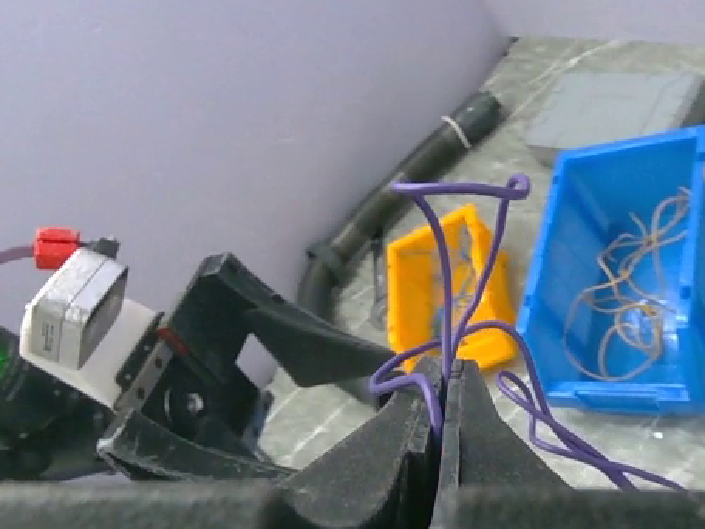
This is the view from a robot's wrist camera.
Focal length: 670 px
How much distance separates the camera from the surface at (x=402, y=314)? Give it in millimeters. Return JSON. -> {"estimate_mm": 740}
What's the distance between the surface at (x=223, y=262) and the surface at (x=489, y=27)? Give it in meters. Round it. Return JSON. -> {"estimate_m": 0.79}
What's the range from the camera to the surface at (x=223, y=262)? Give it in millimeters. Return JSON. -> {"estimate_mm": 404}
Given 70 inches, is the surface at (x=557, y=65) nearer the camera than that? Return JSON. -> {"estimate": true}
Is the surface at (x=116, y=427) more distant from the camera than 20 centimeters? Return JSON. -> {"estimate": true}
